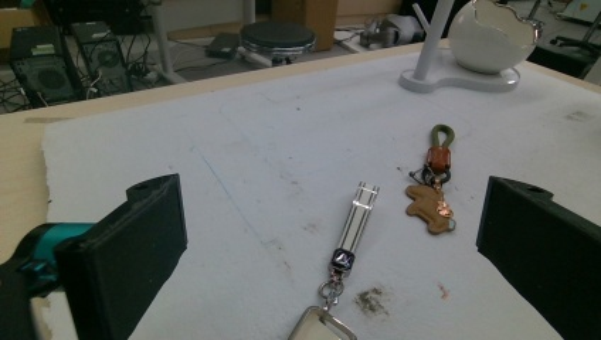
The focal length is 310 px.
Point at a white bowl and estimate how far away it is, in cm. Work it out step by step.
Pixel: (493, 38)
Opposite edges: (451, 25), (530, 52)
Size in pixels = sqrt((530 - 451)^2 + (52 - 25)^2) = 83 px
Actual size: about 12.8 cm
Depth = focal length * actual size / size in pixels = 310 * 12.8 / 83 = 47.8 cm
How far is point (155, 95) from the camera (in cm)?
41.8
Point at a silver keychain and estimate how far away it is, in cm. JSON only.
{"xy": [319, 326], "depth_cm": 18.9}
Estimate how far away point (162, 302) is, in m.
0.197
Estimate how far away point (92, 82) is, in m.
1.386
